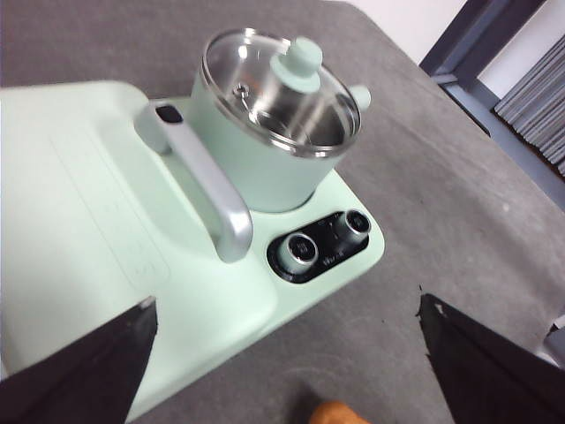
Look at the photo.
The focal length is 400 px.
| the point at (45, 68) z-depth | 18 inches |
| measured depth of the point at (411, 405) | 16 inches |
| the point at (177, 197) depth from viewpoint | 12 inches |
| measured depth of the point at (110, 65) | 20 inches |
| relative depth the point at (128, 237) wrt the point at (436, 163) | -17 inches |
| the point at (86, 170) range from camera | 12 inches |
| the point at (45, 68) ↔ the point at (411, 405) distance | 21 inches |
